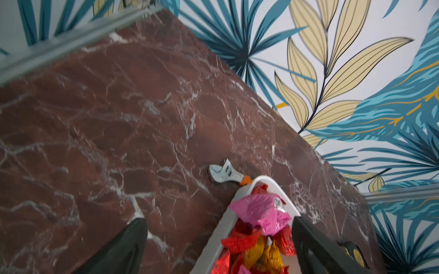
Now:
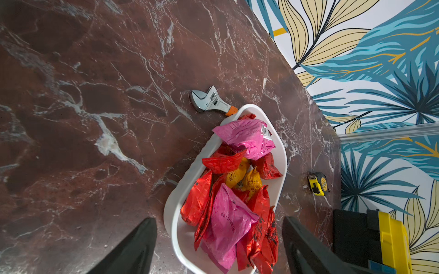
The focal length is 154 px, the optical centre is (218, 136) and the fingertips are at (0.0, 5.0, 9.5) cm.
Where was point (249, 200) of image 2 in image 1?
out of view
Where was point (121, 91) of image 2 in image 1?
[153, 173]
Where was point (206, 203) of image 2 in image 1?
out of view
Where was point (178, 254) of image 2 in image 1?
out of view
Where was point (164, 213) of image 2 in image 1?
out of view
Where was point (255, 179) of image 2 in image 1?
[275, 256]
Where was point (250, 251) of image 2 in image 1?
out of view
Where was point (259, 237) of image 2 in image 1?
out of view
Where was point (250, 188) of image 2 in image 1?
[271, 268]
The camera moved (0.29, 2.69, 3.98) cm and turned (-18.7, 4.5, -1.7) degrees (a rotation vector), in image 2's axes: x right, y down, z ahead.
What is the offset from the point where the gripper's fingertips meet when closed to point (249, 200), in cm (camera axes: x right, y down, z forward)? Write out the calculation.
Same point in image 1: out of view, so can't triangulate
Depth ≈ 21.9 cm
Right of the camera ≈ 4.4 cm
Down from the camera ≈ 8.5 cm
Offset = (right, down, depth) - fingertips = (4.4, 8.5, 21.9) - (0.0, 5.0, 9.5) = (4.4, 3.5, 12.4) cm
Would closing now pinch that exact spot? no
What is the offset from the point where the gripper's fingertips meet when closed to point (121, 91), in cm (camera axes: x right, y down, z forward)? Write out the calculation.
Same point in image 1: (153, 173)
Lens distortion: small, but non-square pixels can throw off triangulation
Depth ≈ 20.3 cm
Right of the camera ≈ -12.9 cm
Down from the camera ≈ -5.5 cm
Offset = (right, down, depth) - fingertips = (-12.9, -5.5, 20.3) - (0.0, 5.0, 9.5) = (-12.9, -10.5, 10.8) cm
Would closing now pinch that exact spot? no
